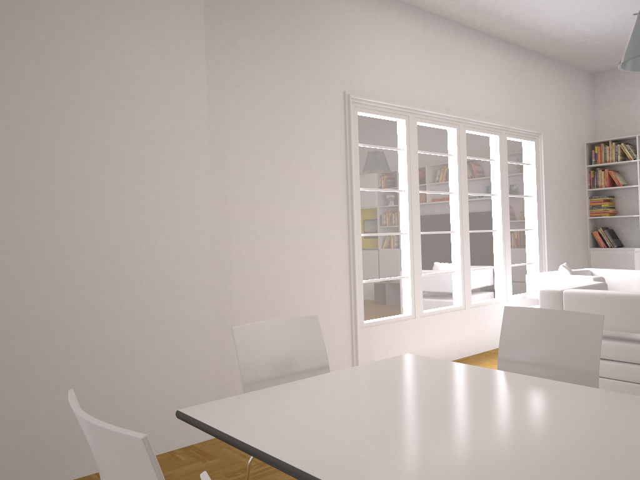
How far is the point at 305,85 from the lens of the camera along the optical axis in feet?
14.6

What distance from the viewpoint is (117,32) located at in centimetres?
329

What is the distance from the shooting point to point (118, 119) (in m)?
3.28

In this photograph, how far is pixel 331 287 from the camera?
4.57 m

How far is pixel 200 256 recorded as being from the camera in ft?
11.8

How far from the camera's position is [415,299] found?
5.25 metres

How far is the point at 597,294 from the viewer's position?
3.85m

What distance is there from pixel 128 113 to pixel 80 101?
278mm

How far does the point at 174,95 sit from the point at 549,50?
518 centimetres

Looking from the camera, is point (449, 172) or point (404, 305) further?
point (449, 172)

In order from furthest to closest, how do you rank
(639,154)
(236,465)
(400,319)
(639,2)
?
(639,154)
(639,2)
(400,319)
(236,465)

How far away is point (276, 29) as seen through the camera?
4278mm

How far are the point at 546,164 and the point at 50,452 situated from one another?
6.19 metres

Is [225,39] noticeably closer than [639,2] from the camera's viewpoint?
Yes

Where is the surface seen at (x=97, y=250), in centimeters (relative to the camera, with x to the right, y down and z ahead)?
(-127, 13, 318)

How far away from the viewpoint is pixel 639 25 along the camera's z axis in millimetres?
3155

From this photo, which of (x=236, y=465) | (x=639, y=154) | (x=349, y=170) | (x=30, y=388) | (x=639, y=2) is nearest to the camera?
(x=30, y=388)

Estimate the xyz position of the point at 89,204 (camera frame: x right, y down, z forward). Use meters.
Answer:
(-1.31, -0.13, 3.16)

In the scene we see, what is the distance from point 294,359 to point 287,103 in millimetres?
2406

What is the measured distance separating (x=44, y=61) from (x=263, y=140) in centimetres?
159

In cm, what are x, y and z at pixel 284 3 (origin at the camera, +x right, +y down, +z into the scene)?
(-28, -176, 434)

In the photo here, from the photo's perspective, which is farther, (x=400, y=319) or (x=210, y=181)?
(x=400, y=319)

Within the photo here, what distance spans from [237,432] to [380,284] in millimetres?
3450
